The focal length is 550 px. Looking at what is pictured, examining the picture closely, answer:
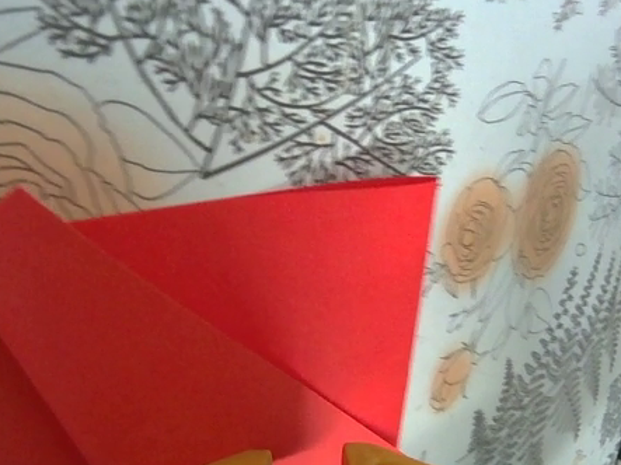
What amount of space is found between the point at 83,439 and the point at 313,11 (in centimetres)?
6.8

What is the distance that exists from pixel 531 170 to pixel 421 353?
0.06 m

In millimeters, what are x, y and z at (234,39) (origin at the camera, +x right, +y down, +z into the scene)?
(-10, -26, 75)

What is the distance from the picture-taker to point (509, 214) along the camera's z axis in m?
0.14

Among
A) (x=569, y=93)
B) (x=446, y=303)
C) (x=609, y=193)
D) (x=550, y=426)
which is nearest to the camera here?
(x=446, y=303)

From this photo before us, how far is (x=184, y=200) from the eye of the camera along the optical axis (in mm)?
75

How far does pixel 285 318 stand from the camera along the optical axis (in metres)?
0.09

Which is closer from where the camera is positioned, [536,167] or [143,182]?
[143,182]

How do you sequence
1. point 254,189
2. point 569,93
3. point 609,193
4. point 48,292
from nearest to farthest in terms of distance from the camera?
1. point 48,292
2. point 254,189
3. point 569,93
4. point 609,193

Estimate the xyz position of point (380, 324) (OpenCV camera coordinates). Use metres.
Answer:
(0.013, 0.018, 0.105)

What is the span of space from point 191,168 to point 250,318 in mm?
24

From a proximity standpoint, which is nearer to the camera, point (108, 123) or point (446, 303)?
point (108, 123)

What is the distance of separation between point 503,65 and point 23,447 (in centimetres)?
11.7

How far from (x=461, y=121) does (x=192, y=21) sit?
2.65 inches

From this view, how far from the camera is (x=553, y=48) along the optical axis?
5.52 inches

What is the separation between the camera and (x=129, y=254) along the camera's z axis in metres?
0.07

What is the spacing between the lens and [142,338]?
6.9 centimetres

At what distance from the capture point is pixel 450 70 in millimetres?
112

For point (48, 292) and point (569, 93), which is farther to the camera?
point (569, 93)

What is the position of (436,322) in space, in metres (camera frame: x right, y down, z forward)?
(0.030, 0.022, 0.132)

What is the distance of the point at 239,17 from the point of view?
7.5cm

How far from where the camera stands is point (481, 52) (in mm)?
118
